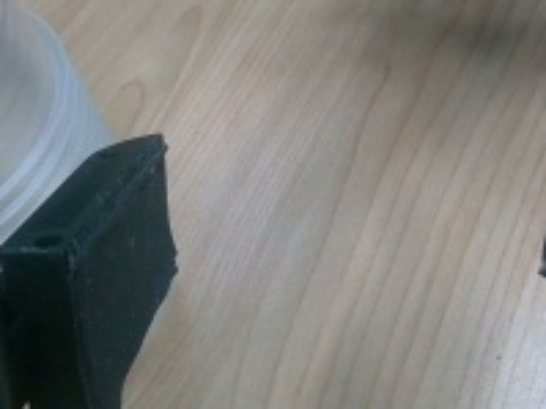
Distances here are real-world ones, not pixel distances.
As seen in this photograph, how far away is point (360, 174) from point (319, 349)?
0.07 m

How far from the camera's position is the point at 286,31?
25.9 cm

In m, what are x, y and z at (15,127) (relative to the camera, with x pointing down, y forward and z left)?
(-0.015, 0.114, 0.048)

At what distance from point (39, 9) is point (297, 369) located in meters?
0.21

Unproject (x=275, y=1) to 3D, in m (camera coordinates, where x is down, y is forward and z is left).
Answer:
(-0.094, 0.270, -0.001)

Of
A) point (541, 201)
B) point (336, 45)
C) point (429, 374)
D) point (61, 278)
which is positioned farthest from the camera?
point (336, 45)

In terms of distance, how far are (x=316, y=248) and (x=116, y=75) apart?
11.9 cm

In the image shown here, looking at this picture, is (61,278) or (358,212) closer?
(61,278)

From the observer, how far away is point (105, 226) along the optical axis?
0.08m

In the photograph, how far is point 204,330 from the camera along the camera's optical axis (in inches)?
7.59

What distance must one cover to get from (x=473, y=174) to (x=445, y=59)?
0.191ft

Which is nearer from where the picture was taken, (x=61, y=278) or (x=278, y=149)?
(x=61, y=278)

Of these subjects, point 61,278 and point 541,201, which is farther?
point 541,201

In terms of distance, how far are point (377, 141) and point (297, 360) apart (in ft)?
0.29

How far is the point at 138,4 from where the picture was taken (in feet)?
0.91

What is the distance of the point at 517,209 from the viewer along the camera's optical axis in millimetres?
203

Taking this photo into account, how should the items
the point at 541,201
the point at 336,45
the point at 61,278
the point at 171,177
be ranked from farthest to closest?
the point at 336,45
the point at 171,177
the point at 541,201
the point at 61,278

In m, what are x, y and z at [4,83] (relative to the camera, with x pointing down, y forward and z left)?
(-0.022, 0.111, 0.049)

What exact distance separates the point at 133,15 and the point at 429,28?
0.444 ft

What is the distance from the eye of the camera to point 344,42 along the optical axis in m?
0.25

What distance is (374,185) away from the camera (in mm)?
214

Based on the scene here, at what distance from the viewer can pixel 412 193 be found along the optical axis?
0.690 ft

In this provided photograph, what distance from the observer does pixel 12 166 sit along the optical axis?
0.12 m
